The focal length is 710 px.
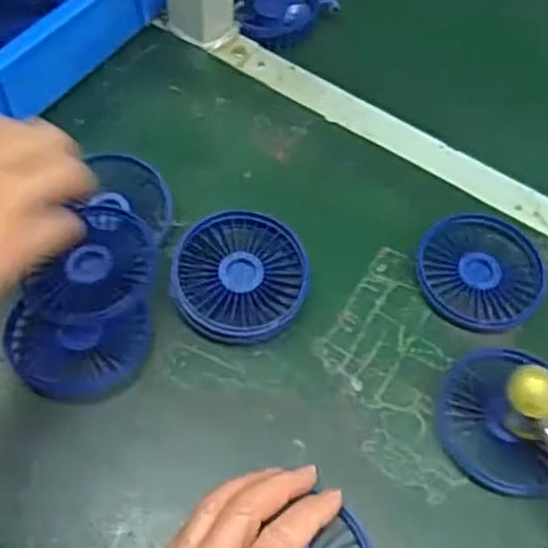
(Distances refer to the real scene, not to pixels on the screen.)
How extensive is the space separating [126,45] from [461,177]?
0.300 m

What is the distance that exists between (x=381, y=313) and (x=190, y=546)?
0.193m

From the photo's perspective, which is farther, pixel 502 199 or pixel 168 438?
pixel 502 199

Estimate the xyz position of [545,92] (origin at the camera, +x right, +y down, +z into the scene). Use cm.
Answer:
(34.2, -22.9, 86.7)

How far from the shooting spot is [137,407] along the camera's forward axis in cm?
44.3

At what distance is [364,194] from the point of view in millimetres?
524

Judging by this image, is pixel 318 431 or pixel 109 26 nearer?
pixel 318 431

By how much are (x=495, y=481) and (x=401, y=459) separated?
0.183 ft

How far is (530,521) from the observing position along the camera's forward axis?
413 mm

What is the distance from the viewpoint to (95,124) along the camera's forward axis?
1.802 ft

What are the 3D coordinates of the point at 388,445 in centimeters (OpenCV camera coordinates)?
(7.0, 10.4, 43.5)

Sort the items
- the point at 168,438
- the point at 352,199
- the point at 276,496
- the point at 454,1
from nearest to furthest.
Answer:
the point at 276,496 → the point at 168,438 → the point at 352,199 → the point at 454,1

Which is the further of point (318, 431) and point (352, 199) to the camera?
point (352, 199)

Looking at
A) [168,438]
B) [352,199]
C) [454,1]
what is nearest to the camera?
[168,438]

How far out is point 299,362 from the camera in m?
0.459

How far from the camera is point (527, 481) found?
42.4 centimetres

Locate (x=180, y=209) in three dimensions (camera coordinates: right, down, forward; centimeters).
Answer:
(-6.7, -4.7, 50.9)

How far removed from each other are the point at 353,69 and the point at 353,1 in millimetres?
85

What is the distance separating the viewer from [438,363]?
0.460 m

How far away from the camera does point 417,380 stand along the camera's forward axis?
0.454 m

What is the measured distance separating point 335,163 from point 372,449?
0.216m

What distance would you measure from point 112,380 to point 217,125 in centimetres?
21.9

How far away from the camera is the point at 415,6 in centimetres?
85.6
